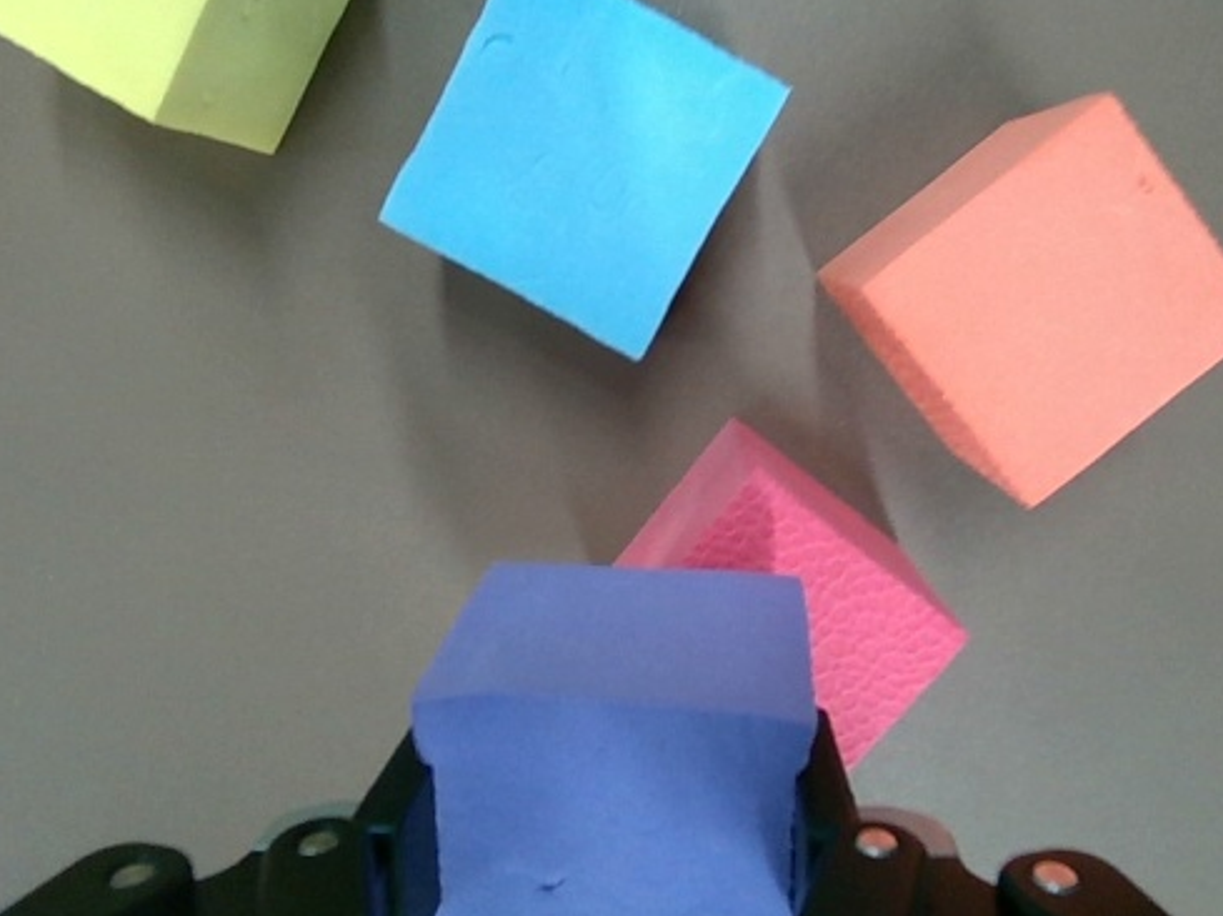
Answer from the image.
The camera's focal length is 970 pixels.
**Question:** Looking at a see-through print of this image from behind, is the red block seen at (1051, 291) to the right or left of the pink block seen at (744, 509)?
**Answer:** Left

**Question:** Sweeping the red block seen at (1051, 291) farther from the light blue block seen at (588, 141): fingers go on which side of the red block seen at (1051, 291), left or right, in the camera view?
**Answer:** Left

